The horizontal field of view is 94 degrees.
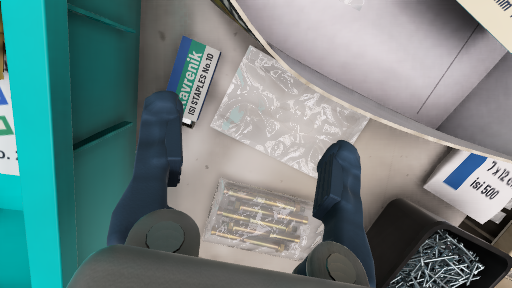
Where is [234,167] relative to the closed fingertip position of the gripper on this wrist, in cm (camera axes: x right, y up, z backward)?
(-1.9, -2.7, -9.3)

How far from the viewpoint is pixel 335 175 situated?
0.104 metres

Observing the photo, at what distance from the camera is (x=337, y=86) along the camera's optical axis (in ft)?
0.601

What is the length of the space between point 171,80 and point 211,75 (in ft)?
0.098

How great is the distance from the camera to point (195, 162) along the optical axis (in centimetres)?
21.2

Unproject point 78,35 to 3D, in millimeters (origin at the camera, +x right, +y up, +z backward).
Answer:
(-79, 48, -107)

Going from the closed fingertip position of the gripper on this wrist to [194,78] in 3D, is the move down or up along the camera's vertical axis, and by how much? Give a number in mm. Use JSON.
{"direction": "up", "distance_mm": 43}

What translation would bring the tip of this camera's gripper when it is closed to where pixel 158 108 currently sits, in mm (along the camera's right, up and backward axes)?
(-40, 9, 25)

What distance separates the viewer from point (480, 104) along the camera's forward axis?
0.198 m

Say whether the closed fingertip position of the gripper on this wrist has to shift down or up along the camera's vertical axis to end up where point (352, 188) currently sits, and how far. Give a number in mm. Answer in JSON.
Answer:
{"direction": "down", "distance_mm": 25}

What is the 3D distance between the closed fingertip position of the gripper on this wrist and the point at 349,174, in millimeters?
48

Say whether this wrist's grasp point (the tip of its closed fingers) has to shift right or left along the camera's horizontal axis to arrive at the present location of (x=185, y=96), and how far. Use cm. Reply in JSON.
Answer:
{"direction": "left", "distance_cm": 5.4}

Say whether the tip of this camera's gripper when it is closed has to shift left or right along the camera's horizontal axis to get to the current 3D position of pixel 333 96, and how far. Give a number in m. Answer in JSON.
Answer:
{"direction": "right", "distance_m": 0.038}

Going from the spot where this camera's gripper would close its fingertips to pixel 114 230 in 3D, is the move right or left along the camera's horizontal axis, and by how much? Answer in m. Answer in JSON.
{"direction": "left", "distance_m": 0.036}

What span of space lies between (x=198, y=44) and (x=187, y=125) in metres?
0.062

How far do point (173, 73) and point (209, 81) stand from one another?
0.027 metres

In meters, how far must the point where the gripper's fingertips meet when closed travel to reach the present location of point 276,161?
0.098

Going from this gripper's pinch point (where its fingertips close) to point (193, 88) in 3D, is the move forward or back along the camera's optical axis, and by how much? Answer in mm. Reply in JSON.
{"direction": "forward", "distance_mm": 58}

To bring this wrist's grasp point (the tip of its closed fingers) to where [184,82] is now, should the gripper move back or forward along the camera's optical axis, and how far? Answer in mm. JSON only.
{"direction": "forward", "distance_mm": 56}

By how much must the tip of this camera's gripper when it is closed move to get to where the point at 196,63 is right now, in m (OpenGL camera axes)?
(-0.044, 0.054, -0.053)
